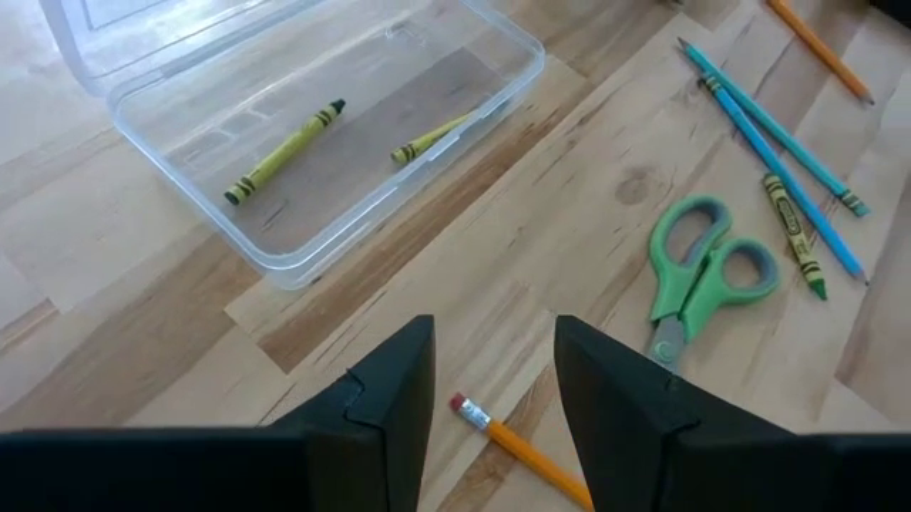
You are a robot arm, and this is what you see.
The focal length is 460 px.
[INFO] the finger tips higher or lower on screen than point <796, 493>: higher
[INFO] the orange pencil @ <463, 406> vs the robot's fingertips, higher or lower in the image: lower
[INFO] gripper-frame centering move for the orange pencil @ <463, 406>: 1cm left, 8cm down
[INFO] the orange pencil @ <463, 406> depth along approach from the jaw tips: 8cm
